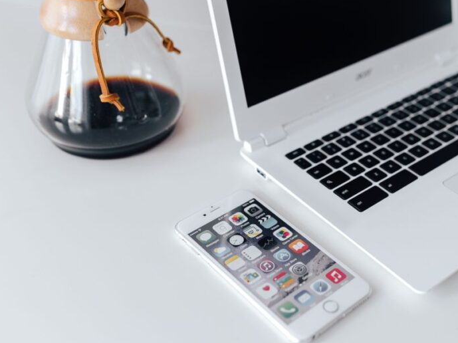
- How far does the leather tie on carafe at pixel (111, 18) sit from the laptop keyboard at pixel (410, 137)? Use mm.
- Around 297 mm, point to point.
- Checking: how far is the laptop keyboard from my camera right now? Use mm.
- 906 mm or so.
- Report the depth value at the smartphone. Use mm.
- Roughly 772 mm.
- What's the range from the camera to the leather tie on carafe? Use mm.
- Estimated at 807 mm.
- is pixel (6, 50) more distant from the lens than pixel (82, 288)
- yes
